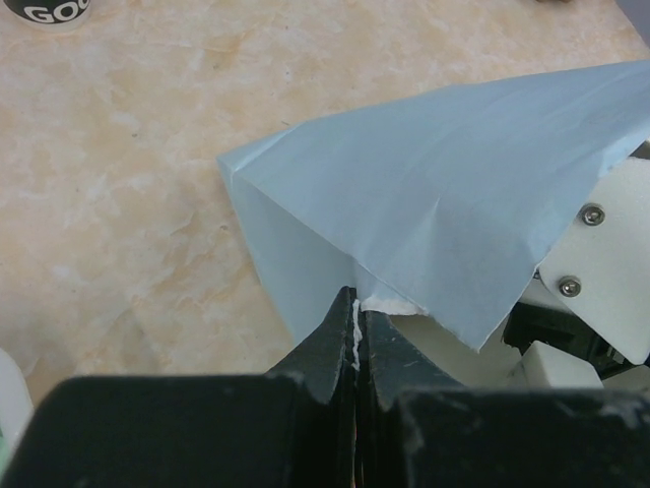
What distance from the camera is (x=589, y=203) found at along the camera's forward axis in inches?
3.97

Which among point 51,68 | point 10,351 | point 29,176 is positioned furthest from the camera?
point 51,68

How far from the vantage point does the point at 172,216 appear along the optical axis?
0.368 meters

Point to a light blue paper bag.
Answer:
(450, 194)

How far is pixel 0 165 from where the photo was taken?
35.3 centimetres

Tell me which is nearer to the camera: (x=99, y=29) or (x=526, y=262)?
(x=526, y=262)

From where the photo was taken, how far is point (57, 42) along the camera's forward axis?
1.286 ft

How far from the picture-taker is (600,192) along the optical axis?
0.099 meters

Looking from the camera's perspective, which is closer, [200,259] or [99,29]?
[200,259]

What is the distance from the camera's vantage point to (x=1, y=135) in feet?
1.180

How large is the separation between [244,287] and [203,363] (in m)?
0.065

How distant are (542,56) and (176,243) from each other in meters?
0.475

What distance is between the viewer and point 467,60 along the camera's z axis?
487 mm

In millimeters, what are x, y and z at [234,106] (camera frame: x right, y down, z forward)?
(-82, -126, 409)

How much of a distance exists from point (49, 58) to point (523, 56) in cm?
49.2

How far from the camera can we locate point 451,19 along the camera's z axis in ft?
1.641

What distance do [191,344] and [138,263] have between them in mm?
75

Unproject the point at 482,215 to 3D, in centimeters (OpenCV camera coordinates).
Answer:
(4.0, -0.7, 10.9)
